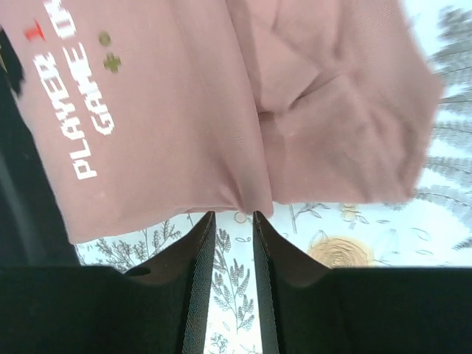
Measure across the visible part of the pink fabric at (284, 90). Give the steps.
Physical span ≈ 25.2 cm
Endpoints: (27, 123), (430, 72)
Span in the image = sqrt((430 - 27)^2 + (123 - 72)^2) = 406 px
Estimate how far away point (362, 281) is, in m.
0.03
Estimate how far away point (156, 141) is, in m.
0.18
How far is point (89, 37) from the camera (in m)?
0.17
